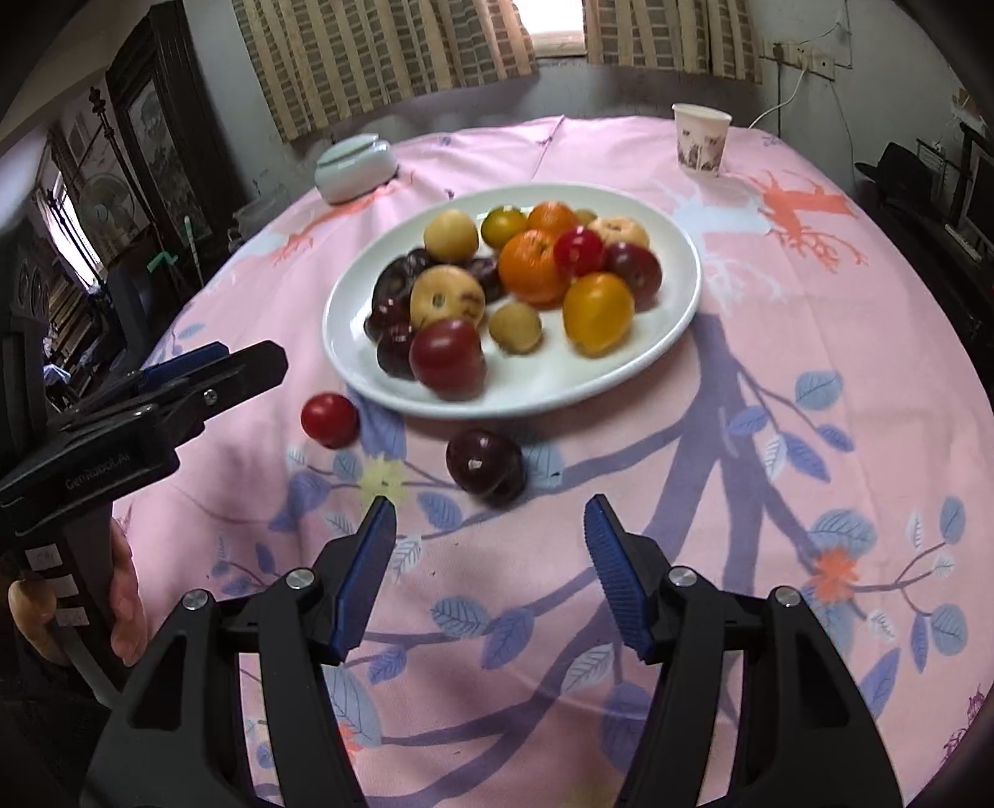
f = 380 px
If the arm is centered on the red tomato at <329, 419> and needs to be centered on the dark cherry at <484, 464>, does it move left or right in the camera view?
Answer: right
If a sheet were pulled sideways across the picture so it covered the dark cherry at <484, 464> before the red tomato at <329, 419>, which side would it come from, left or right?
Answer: right
